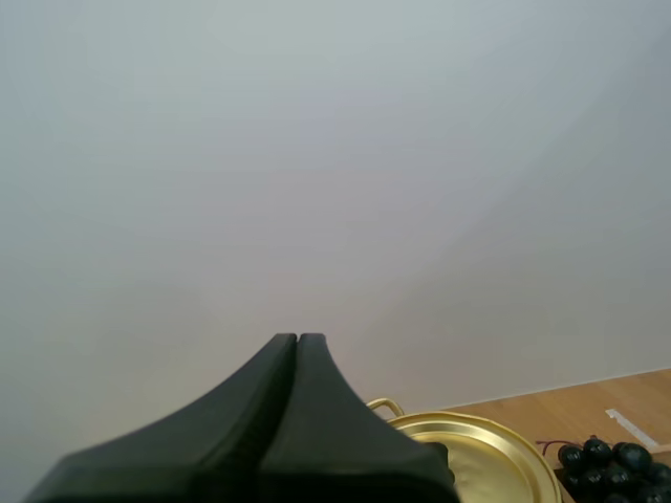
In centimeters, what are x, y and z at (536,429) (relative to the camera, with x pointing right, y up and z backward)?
(21.8, -20.2, -45.5)

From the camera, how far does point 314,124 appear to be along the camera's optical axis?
44.7cm

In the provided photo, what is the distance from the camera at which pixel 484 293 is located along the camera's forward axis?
0.495 m

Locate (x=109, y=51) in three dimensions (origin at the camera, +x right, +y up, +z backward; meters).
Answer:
(-0.242, 0.206, -0.419)

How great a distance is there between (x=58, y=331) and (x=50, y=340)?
0.047 feet

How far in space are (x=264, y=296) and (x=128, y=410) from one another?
0.227 metres

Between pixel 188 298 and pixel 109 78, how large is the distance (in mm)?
251

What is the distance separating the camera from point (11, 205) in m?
0.444

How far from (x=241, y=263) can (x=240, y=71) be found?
21.0cm

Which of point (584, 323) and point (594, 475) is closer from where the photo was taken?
point (594, 475)

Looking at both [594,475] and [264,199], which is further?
[264,199]

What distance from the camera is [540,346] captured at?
51.2cm

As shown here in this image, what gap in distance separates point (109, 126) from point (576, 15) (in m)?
0.520

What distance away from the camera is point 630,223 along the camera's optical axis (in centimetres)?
48.8

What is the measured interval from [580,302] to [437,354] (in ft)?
0.620

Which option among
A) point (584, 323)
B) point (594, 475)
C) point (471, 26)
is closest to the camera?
point (594, 475)

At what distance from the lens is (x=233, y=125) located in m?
0.442

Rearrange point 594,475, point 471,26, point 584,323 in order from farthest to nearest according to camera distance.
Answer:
point 584,323 → point 471,26 → point 594,475

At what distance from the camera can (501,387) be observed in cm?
52.0

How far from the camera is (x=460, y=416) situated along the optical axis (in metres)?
0.377

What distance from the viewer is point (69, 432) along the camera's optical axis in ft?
1.650

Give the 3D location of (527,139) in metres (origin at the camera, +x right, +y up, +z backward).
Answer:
(0.211, 0.126, -0.462)
